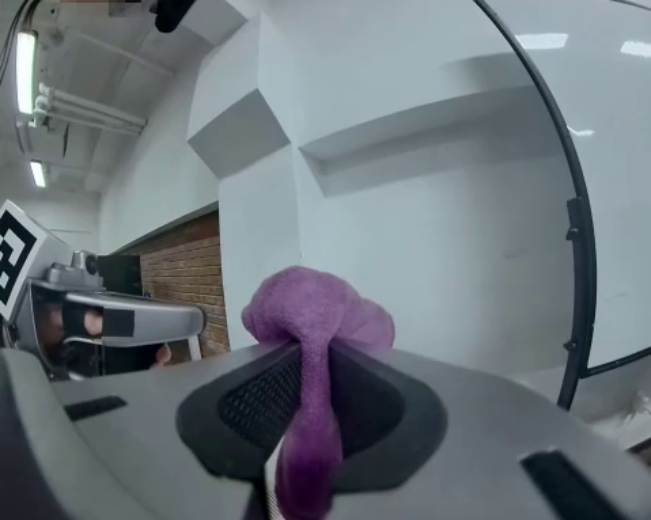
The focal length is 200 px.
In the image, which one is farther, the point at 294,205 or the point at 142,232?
the point at 142,232

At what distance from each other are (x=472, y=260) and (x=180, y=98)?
217.4 cm

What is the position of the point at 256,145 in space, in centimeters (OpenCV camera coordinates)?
(-24.2, -39.8, 62.8)

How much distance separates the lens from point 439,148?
22.09 inches

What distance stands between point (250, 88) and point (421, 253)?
2.419 feet

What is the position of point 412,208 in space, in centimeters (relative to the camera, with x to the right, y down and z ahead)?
(28.1, -16.1, 62.1)

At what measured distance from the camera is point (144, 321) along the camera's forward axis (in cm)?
10.8

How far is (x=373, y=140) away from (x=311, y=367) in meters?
0.71

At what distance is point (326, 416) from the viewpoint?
10.6 cm

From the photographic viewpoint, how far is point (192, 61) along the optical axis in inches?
43.11

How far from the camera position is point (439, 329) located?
60.4cm

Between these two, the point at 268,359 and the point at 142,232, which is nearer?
the point at 268,359

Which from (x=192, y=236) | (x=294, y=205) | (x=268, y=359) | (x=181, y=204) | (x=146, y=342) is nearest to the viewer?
(x=268, y=359)

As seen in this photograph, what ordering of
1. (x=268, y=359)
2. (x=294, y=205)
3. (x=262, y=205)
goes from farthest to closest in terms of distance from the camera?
1. (x=262, y=205)
2. (x=294, y=205)
3. (x=268, y=359)

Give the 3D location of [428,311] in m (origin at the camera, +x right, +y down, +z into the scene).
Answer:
(0.327, 0.168, 0.618)

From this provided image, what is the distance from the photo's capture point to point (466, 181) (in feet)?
1.76

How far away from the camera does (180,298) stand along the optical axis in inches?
53.25

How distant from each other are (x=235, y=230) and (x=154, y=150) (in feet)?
5.25

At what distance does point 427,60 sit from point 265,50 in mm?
539

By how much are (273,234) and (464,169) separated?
2.104 feet

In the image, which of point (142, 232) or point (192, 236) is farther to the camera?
point (142, 232)

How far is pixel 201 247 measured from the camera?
1176 millimetres

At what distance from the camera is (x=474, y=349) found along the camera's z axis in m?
0.55
